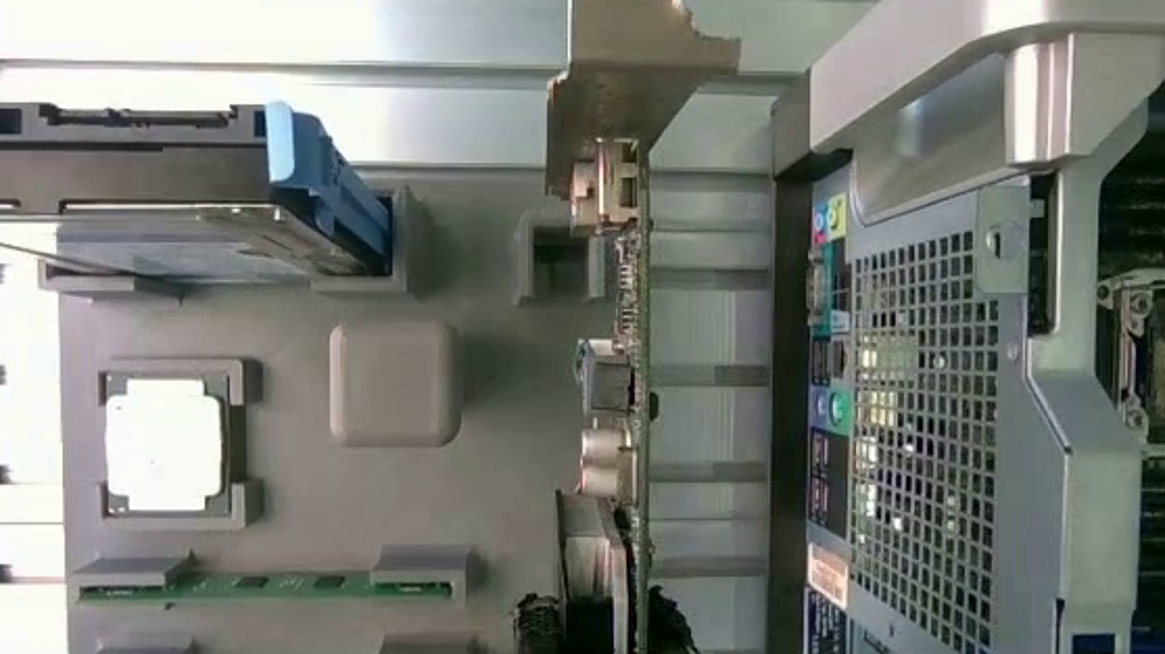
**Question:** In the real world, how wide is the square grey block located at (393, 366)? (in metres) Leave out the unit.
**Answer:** 0.029

